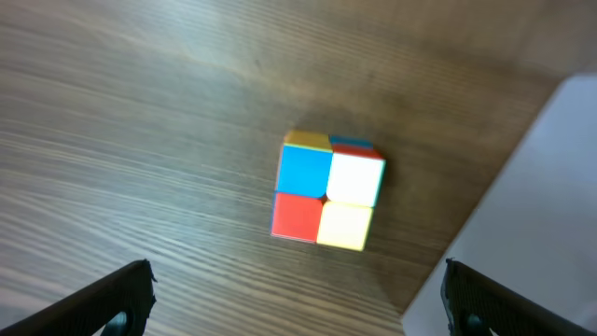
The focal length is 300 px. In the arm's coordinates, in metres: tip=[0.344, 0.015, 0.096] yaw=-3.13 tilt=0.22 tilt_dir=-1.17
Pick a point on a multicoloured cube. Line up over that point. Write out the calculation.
Multicoloured cube: pixel (330, 168)
Where the gripper would land: (307, 206)
Error right in the image ≈ 0.011 m
Error up in the image ≈ 0.021 m
Image right, in the arm's axes = (cos(yaw), sin(yaw)) = (cos(-3.13), sin(-3.13)) = (-1.000, -0.012)
Image up, in the arm's axes = (-sin(yaw), cos(yaw)) = (0.012, -1.000)
Move = error right * image right + error up * image up = 0.011 * (-1.000, -0.012) + 0.021 * (0.012, -1.000) = (-0.011, -0.021) m
New position = tip + move = (0.344, 0.015) + (-0.011, -0.021) = (0.333, -0.006) m
Distance to move = sqrt((-0.011)^2 + (-0.021)^2) = 0.024 m
Lined up before moving (within 0.02 m)? 0.024 >= 0.02, so no
